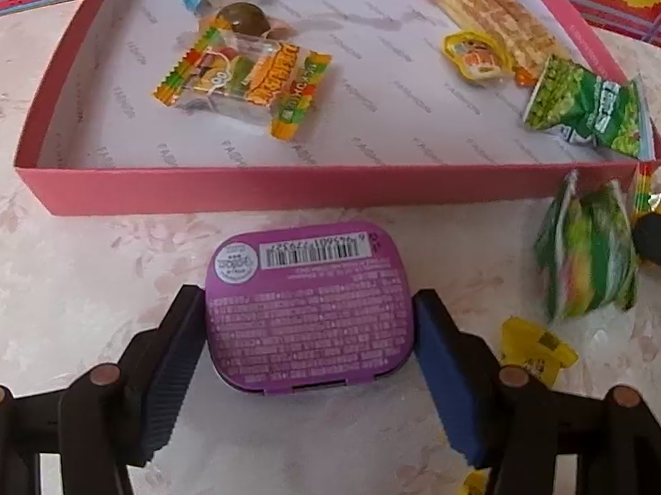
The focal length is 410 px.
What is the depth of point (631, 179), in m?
0.148
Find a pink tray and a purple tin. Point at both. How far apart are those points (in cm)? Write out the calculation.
Pink tray: at (64, 189), depth ≈ 12.2 cm
Purple tin: at (306, 306), depth ≈ 10.7 cm
Difference in the image plane ≈ 8.8 cm
Depth difference = 12.2 - 10.7 = 1.5 cm
Distance = sqrt(difference in the image plane^2 + depth difference^2) = sqrt(8.8^2 + 1.5^2) = 8.9 cm
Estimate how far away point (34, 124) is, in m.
0.127
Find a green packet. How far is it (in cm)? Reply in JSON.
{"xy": [598, 111], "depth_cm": 15.2}
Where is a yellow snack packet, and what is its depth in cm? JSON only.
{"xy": [528, 345], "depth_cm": 11.0}
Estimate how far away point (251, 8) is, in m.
0.189
